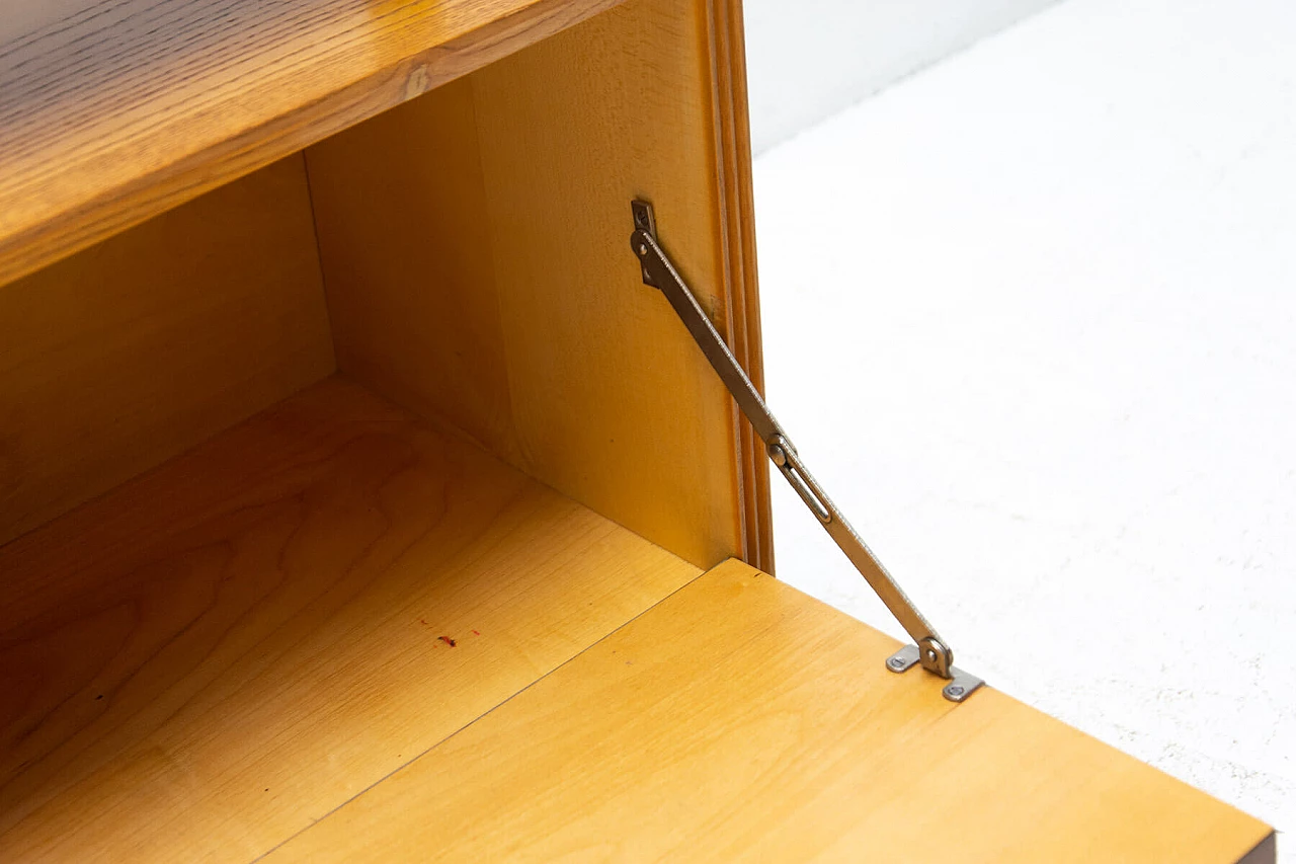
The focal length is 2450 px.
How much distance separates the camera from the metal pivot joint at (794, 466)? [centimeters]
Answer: 103.5 centimeters
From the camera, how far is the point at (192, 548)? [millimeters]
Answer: 1193 millimeters
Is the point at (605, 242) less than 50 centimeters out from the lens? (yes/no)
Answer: no
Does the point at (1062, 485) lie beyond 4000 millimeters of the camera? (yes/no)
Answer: no
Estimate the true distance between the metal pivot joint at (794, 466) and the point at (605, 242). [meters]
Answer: 0.133 meters
